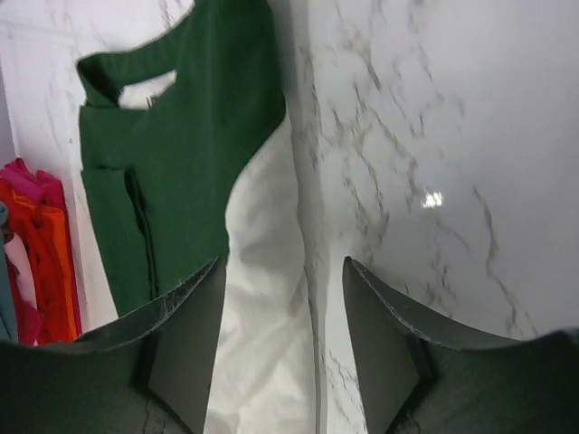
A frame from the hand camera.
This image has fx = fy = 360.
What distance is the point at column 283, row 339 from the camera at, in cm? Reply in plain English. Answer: From the viewpoint of this photo, the point at column 283, row 339 is 16.8 cm away.
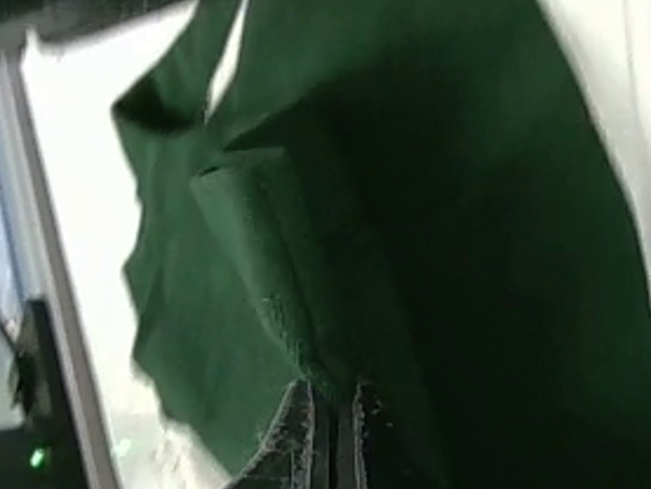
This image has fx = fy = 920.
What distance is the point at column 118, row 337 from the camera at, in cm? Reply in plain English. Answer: From the viewpoint of this photo, the point at column 118, row 337 is 39.6 cm away.
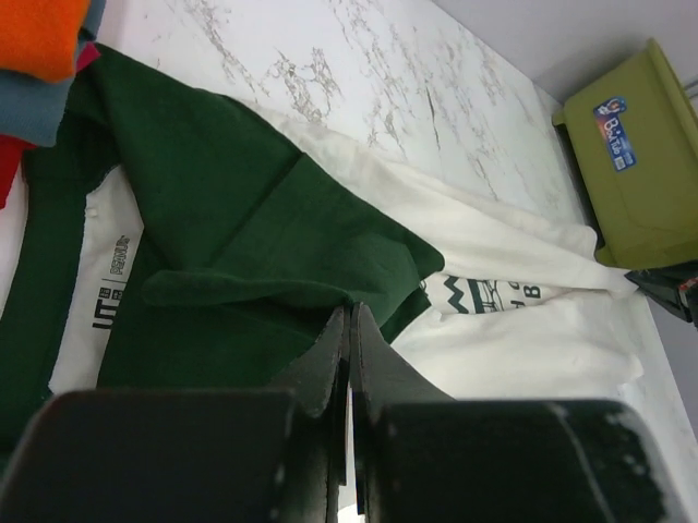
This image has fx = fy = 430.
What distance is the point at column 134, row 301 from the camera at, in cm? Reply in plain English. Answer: From the viewpoint of this photo, the point at column 134, row 301 is 21.0 cm away.
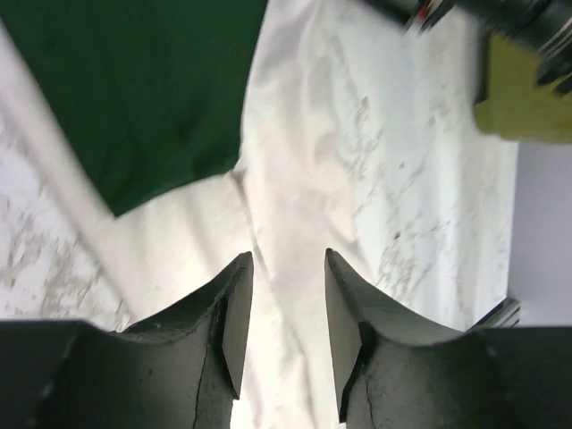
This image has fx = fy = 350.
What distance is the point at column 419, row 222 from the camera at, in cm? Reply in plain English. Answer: From the viewpoint of this photo, the point at column 419, row 222 is 45.5 cm away.
